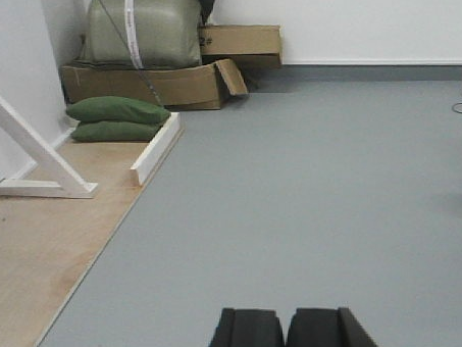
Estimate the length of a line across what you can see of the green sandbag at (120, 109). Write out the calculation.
Real span ≈ 47.7 cm
Endpoints: (67, 108), (168, 111)
Span in pixels = sqrt((168 - 67)^2 + (111 - 108)^2) = 101 px
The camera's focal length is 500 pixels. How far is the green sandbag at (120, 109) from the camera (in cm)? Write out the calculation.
Distance = focal length * real span / span in pixels = 500 * 47.7 / 101 = 236.1 cm
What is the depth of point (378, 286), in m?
1.534
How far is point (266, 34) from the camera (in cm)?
297.3
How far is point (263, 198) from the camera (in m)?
2.014
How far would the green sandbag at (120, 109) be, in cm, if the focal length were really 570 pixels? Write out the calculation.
Distance = focal length * real span / span in pixels = 570 * 47.7 / 101 = 269.2 cm
